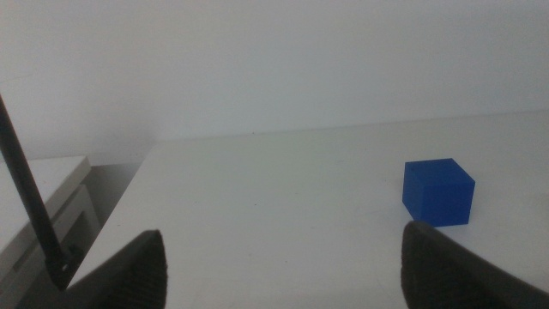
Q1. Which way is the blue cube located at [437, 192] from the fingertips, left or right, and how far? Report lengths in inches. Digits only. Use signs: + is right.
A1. 6

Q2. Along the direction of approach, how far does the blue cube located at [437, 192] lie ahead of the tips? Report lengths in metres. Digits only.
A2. 0.24

